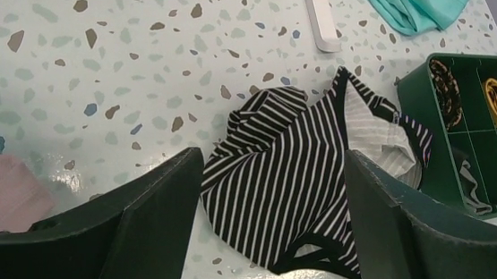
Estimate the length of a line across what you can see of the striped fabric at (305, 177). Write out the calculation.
Actual span ≈ 26.5 cm
Endpoints: (258, 264), (359, 81)
Span in the image = √((359 − 258)² + (264 − 81)²) = 209 px
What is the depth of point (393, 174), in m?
0.446
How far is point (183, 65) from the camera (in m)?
0.451
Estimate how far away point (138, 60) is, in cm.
43.2
